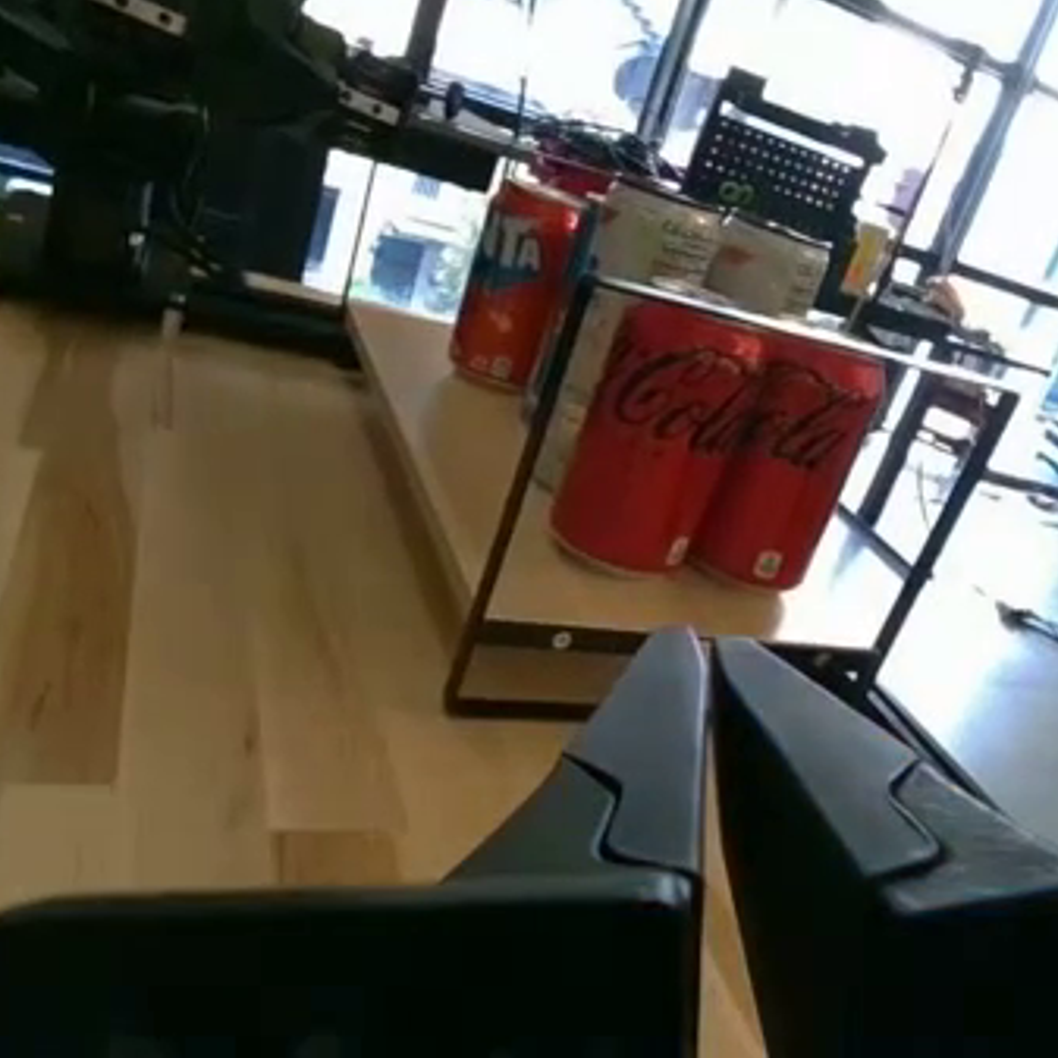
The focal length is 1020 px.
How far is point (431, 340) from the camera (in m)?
0.690
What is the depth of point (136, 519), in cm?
44.9
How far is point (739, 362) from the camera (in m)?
0.436
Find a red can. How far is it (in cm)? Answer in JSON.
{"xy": [519, 277], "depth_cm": 60.9}
